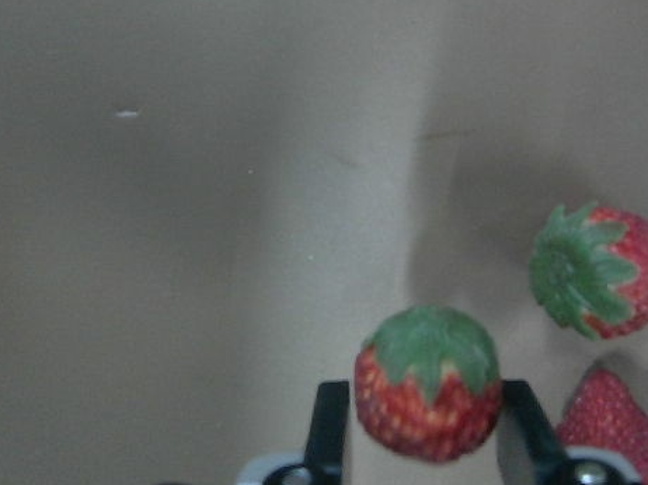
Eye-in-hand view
From the current fingertip position, the strawberry seen at <429, 384> is reached by moving 0.0 cm right, 1.6 cm up and 1.5 cm back.
